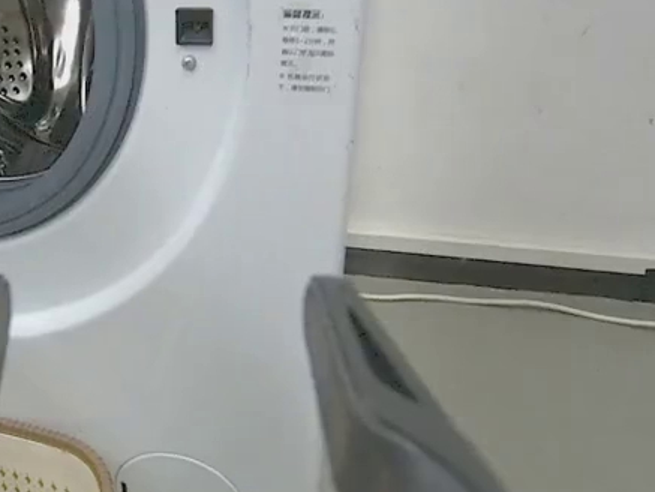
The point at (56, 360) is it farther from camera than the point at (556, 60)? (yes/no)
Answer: No
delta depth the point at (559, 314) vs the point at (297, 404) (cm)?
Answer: 53.4 centimeters
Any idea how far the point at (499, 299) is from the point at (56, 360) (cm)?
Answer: 69.3 centimeters
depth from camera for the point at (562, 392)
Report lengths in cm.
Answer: 93.3 centimeters
